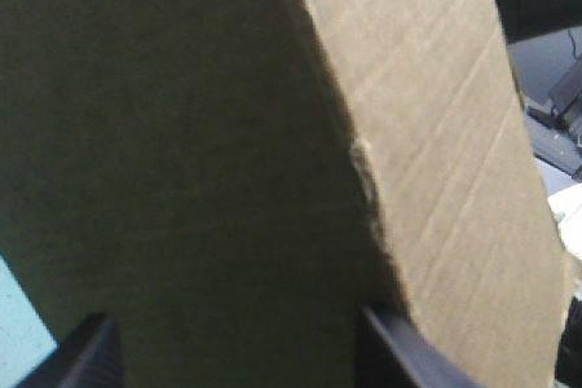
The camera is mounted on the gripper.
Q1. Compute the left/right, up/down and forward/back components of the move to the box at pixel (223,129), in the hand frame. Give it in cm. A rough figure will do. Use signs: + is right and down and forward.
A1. +0, -4, +1

